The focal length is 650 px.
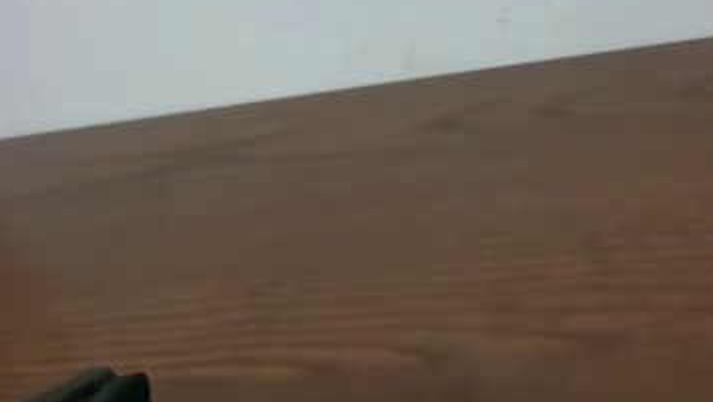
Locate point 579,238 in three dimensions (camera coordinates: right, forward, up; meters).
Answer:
(0.130, 0.368, -0.022)

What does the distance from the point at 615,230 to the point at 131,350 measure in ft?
0.923

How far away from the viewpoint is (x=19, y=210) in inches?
22.24

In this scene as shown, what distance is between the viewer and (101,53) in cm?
64.3

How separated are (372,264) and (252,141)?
0.726 ft

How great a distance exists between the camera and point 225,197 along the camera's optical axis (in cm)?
50.3

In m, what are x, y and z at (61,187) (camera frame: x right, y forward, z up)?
(-0.241, 0.580, 0.012)

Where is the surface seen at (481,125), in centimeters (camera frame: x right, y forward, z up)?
(9.9, 50.7, 5.9)

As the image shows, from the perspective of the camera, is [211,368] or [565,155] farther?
[565,155]

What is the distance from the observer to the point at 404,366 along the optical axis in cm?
32.3

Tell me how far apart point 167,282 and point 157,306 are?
0.90 inches

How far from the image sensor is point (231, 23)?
609 mm

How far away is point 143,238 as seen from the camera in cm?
48.3

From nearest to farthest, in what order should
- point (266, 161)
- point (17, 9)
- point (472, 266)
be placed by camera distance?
point (472, 266)
point (266, 161)
point (17, 9)

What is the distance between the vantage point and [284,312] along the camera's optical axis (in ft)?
1.243

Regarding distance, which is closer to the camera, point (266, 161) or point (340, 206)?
point (340, 206)

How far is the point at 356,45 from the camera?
604 millimetres

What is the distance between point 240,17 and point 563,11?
0.291m

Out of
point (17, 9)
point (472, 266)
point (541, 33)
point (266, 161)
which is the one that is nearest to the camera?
point (472, 266)

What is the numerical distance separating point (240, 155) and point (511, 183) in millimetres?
236

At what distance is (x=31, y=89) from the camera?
67.3 cm

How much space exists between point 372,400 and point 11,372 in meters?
0.214

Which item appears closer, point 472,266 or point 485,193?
point 472,266
